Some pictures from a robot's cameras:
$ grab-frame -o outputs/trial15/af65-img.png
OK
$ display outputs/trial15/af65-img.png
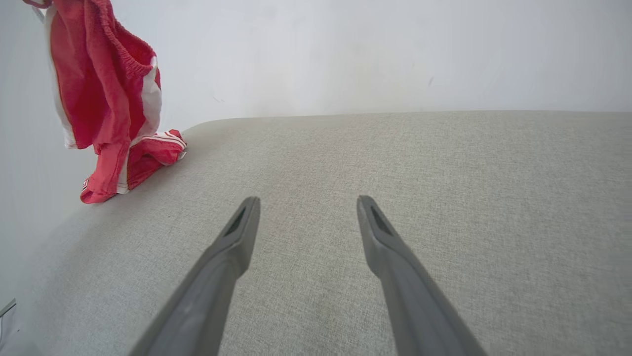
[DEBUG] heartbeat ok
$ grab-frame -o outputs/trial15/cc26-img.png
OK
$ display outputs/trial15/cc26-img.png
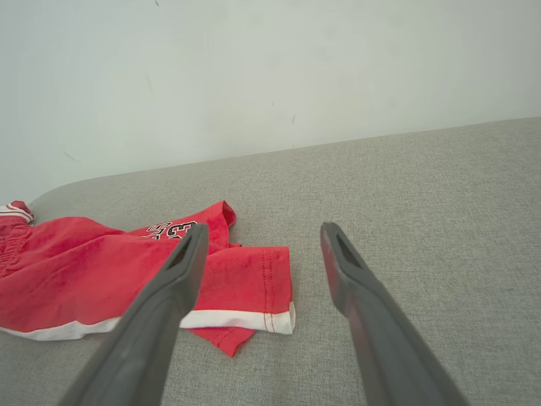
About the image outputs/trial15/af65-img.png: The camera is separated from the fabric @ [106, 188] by 37 centimeters.
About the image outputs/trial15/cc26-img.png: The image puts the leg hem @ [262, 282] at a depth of 19 centimeters.
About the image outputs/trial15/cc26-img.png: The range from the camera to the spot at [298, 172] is 35 centimeters.
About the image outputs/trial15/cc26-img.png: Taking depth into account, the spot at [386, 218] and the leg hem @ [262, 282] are 13 centimeters apart.
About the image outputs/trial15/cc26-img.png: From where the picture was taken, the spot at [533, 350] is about 15 centimeters away.
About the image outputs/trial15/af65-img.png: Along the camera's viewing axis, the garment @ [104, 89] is 28 centimeters out.
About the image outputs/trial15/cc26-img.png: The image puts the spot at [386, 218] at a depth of 25 centimeters.
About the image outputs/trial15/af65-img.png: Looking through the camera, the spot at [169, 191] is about 35 centimeters away.
